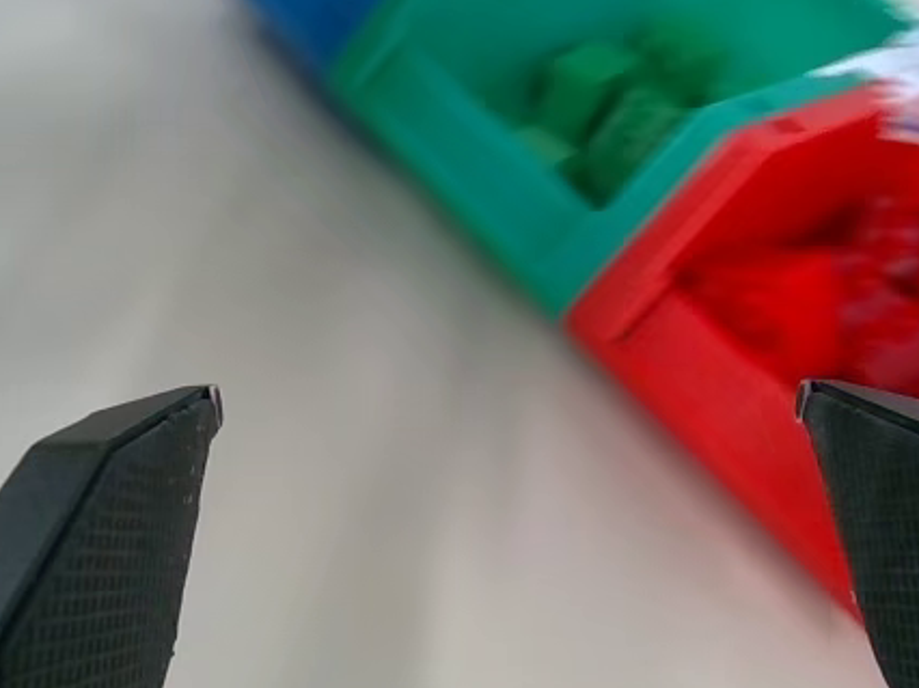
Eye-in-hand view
Question: Tell me how far into the scene the small green block @ (594, 74) sits, measured from the camera. I need it in millimeters. Answer in JSON.
Answer: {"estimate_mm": 306}

Question: What's the grasp width for the small green block @ (594, 74), in millimeters? Answer in JSON.
Answer: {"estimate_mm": 24}

